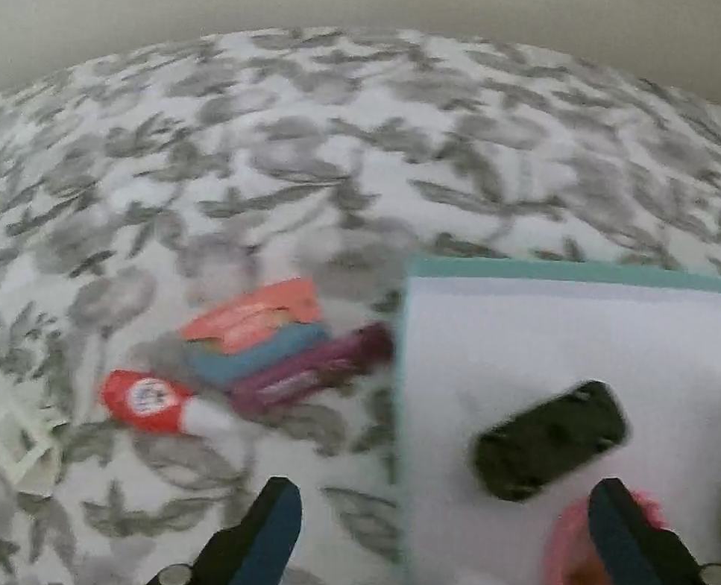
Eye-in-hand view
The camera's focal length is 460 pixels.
(1) Report the depth value at point (77, 472). (in millimeters)
Solution: 209
(2) Find a small red-capped bottle. Give the pixel, then the depth in millimeters.
Solution: (153, 405), 206 mm
(3) Locate an orange-and-blue packet and estimate the distance from the camera (millimeters).
Solution: (258, 330), 222 mm
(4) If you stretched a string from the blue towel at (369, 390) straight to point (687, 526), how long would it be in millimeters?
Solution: Blue towel not visible
(5) depth of the purple tube
(in millimeters)
Solution: 217
(6) Give the pixel coordinates of the grey floral bedspread.
Solution: (295, 151)
(7) State how much farther from the camera point (339, 36) is than point (194, 474). (in millimeters)
Solution: 202
